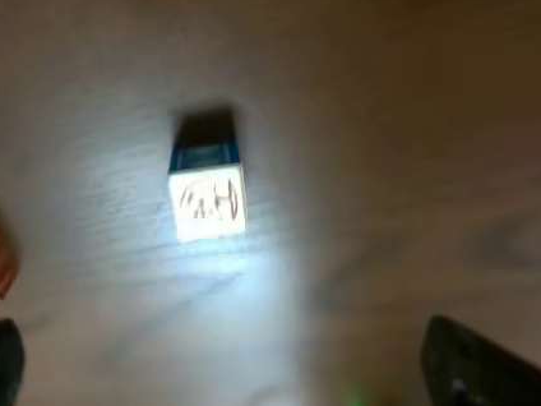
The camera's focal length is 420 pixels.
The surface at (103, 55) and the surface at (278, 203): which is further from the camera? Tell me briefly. The farther one is the surface at (278, 203).
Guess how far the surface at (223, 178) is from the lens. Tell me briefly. Estimated at 0.166 m.
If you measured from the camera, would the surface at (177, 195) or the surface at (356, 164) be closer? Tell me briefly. The surface at (177, 195) is closer.
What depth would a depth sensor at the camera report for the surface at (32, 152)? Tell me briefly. The camera is 0.178 m from the surface at (32, 152).
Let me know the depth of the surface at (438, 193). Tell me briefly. 0.221 m or so.
